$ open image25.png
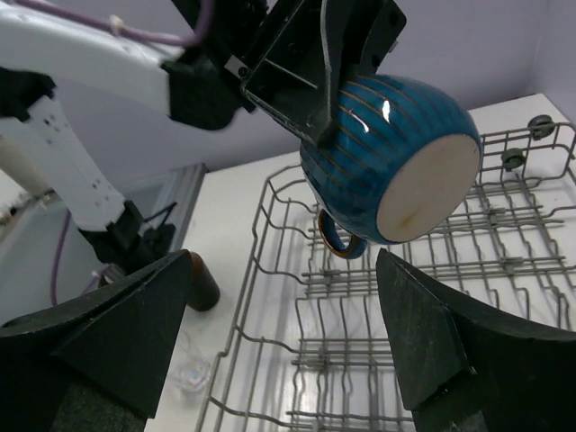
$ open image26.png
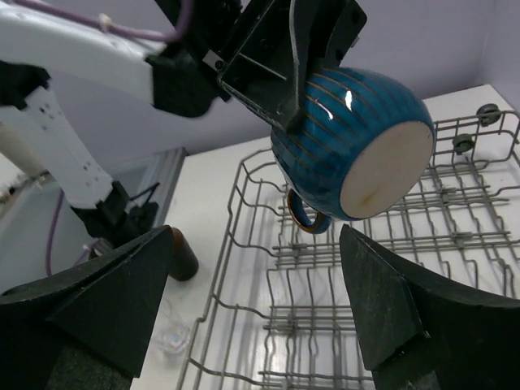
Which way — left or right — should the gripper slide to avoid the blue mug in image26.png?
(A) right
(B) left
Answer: (B) left
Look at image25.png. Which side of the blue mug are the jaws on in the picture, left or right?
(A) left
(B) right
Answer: (A) left
